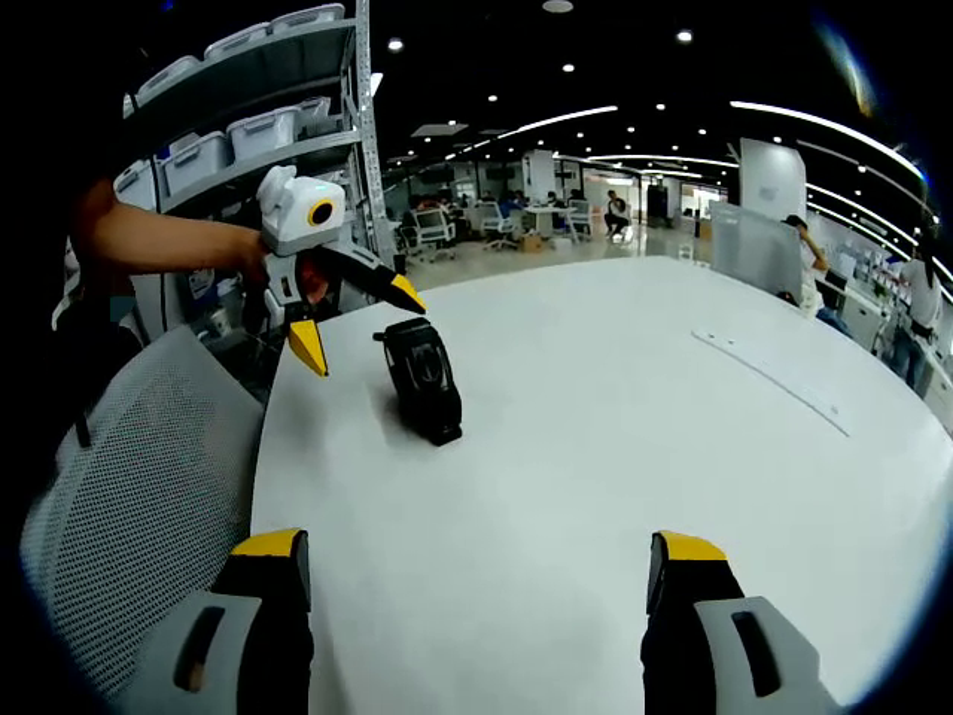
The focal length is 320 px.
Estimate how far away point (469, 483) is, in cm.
21.9
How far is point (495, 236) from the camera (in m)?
4.854
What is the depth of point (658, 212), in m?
4.733
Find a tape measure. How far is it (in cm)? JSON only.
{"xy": [422, 380], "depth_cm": 24.5}
